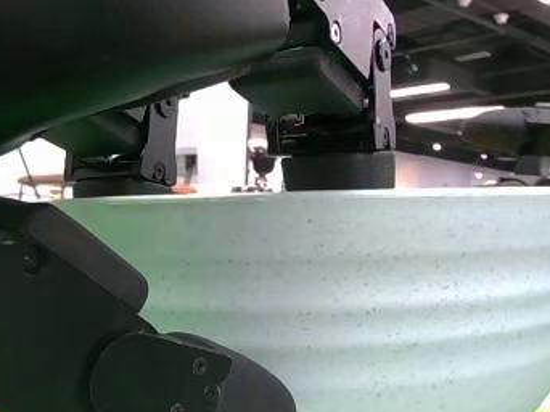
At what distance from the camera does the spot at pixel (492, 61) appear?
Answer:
That's 6.819 metres.
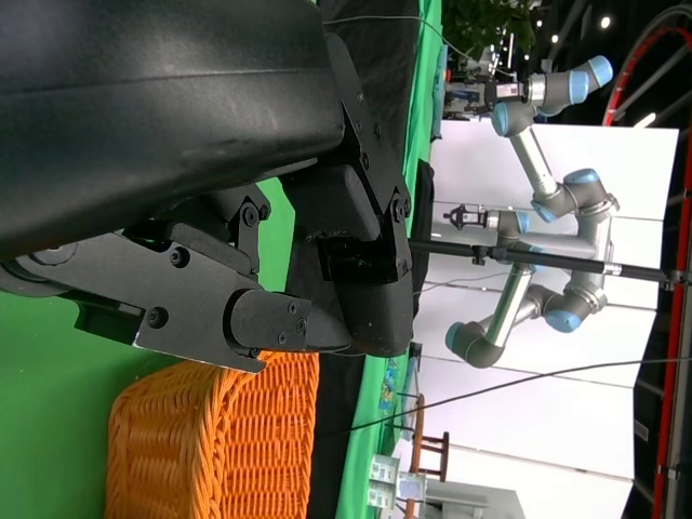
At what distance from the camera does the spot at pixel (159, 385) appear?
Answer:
That's 0.258 metres.
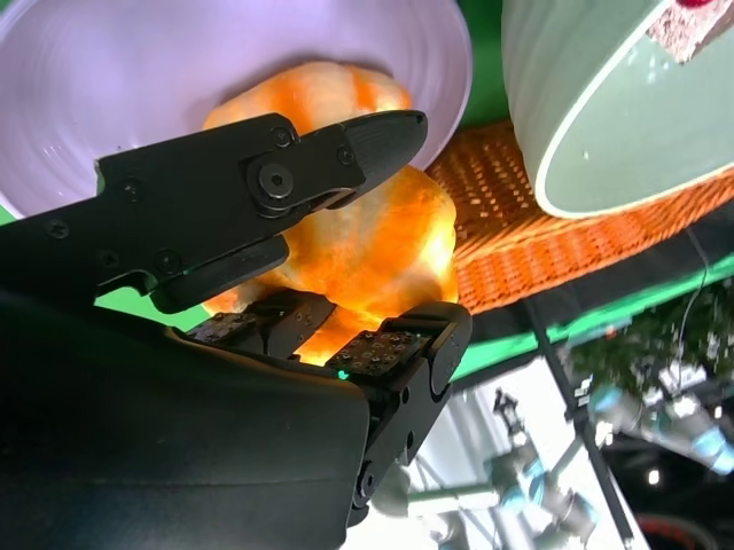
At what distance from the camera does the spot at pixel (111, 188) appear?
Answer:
That's 0.066 metres.
